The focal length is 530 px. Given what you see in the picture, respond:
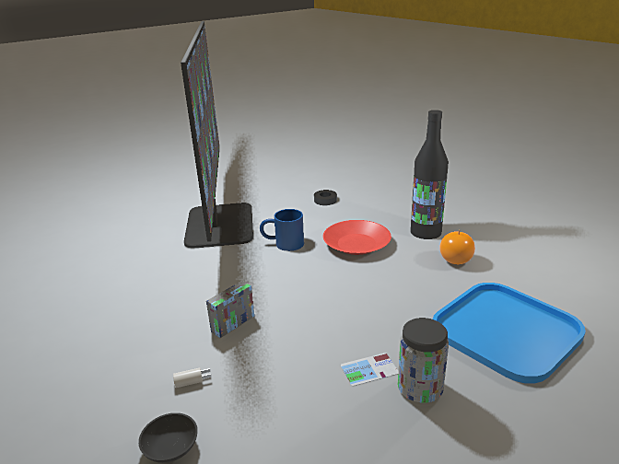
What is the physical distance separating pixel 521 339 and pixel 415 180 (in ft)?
1.445

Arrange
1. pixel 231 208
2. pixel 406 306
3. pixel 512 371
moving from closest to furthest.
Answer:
1. pixel 512 371
2. pixel 406 306
3. pixel 231 208

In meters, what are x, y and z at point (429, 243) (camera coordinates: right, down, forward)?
(0.286, 0.027, 1.259)

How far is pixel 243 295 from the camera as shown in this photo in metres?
0.993

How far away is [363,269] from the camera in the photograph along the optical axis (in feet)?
3.841

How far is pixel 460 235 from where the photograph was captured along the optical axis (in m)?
1.149

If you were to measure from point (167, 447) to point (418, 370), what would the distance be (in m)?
0.385

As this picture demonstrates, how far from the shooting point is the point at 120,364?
3.050 feet

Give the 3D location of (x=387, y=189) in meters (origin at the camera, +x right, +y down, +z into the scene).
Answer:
(0.227, -0.125, 1.542)

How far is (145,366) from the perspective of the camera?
3.023ft

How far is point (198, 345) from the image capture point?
96.5 cm

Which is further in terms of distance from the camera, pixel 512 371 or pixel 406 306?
pixel 406 306

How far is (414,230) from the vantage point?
1.284 meters

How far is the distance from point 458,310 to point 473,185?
2.043ft

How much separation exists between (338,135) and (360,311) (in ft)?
3.538

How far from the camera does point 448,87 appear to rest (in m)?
2.552

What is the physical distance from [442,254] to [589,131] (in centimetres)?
112.5

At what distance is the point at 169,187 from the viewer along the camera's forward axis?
161.4 centimetres

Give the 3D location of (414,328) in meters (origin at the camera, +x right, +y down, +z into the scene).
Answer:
(0.160, 0.146, 0.804)

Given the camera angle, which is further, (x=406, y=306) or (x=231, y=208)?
(x=231, y=208)

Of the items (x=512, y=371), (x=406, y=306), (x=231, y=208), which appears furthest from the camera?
(x=231, y=208)

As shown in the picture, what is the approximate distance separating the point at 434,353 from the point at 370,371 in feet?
0.491
